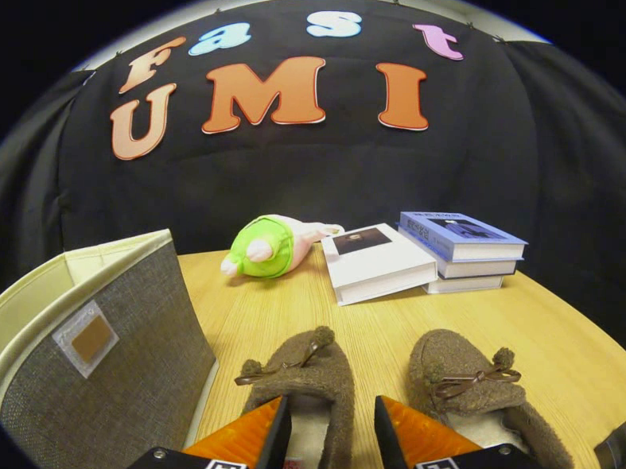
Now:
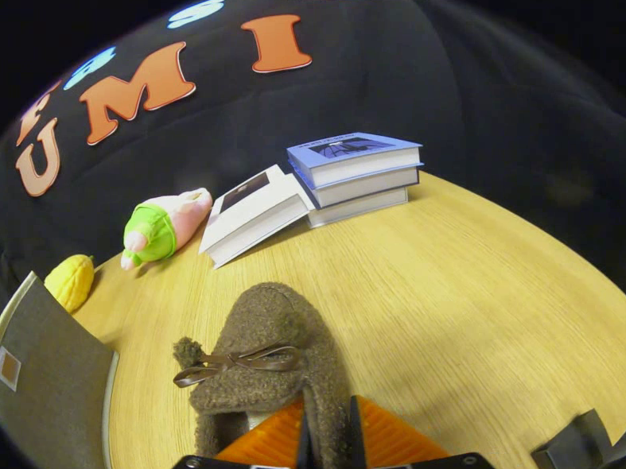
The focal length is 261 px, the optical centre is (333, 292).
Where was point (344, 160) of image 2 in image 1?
[474, 243]
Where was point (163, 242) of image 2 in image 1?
[279, 262]
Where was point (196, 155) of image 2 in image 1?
[306, 189]
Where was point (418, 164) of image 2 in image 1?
[519, 259]
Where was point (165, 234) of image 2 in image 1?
[284, 255]
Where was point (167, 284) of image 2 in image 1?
[278, 305]
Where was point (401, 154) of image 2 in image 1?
[511, 248]
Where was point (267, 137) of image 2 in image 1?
[372, 191]
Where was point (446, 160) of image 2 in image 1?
hidden
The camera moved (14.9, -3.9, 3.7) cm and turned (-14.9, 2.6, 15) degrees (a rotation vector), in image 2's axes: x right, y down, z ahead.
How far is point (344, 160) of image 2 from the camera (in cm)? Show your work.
In image 1: (474, 243)
Lens distortion: too large to triangulate
Depth ≈ 27.9 cm
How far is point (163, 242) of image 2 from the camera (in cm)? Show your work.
In image 1: (279, 262)
Lens distortion: too large to triangulate
Depth ≈ 36.4 cm
